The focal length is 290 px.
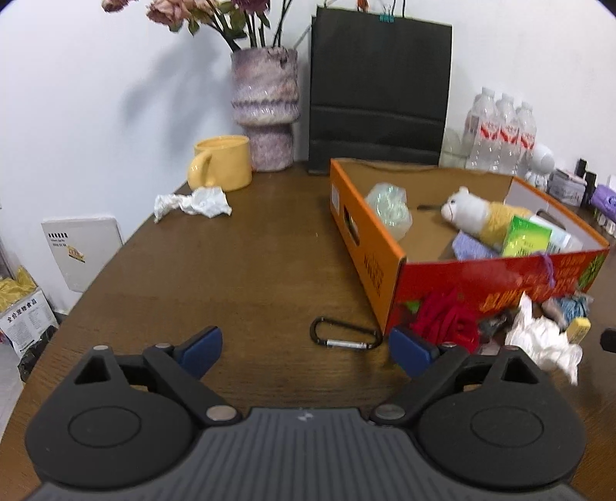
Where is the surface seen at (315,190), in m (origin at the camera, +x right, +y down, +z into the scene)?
(0.015, -0.109, 0.456)

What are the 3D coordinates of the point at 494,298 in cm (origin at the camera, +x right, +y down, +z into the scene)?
(15.8, 3.3, 20.3)

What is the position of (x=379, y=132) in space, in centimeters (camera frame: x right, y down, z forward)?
(13.4, -23.0, 47.9)

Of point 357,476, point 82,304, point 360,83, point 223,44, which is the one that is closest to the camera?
point 357,476

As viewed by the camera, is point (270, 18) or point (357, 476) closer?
point (357, 476)

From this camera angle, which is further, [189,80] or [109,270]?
[189,80]

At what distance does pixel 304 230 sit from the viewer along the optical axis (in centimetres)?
34.5

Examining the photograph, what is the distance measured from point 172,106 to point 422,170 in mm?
562

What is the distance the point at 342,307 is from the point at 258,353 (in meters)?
0.081

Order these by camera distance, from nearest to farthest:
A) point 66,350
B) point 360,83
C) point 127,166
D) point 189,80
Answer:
point 66,350 → point 360,83 → point 189,80 → point 127,166

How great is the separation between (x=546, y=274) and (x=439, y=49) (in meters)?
0.428

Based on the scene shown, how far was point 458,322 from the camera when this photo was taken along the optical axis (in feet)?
0.536

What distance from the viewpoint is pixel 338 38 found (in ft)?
1.280

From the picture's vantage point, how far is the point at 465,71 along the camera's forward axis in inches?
18.83

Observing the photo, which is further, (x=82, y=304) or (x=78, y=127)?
(x=78, y=127)

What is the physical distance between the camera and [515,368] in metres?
0.074

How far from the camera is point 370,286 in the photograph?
0.759ft

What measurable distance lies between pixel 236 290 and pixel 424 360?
18.9 centimetres

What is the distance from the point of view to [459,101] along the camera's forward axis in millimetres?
523

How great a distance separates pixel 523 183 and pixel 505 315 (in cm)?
29.4

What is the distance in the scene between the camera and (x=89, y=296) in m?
0.237

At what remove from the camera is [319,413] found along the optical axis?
2.34 inches

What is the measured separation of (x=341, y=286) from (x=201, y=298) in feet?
0.417
